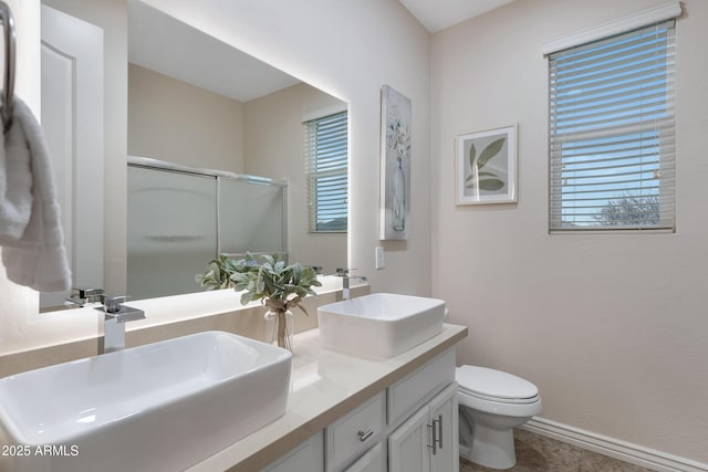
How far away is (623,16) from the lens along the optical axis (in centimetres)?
182

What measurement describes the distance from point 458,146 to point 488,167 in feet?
0.83

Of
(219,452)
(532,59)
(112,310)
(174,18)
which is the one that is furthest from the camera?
(532,59)

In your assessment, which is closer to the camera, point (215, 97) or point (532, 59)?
point (215, 97)

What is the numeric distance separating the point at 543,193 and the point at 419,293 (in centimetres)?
96

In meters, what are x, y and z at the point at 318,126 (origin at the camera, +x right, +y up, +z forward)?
(-0.16, 0.50, 1.59)

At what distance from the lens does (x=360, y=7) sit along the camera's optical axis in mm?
1780

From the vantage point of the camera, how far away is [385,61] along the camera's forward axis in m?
1.97

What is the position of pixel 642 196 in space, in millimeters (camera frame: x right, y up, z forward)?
(1482, 205, 1792)

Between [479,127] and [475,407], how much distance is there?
1650mm

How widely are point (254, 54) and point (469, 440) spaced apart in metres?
2.13

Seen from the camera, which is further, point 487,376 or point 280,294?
point 487,376

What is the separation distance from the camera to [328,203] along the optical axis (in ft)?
5.36

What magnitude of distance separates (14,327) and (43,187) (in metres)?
0.48

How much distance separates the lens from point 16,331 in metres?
0.77

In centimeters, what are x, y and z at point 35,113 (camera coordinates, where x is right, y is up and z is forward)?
(-74, 28, 81)

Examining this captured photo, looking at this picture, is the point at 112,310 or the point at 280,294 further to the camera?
the point at 280,294

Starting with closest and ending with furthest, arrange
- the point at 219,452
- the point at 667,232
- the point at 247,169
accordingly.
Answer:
1. the point at 219,452
2. the point at 247,169
3. the point at 667,232

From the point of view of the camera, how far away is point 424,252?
2365 mm

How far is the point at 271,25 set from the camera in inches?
52.6

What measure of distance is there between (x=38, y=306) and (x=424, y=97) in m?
2.27

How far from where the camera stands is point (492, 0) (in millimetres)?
2119

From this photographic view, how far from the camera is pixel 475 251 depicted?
2277 millimetres
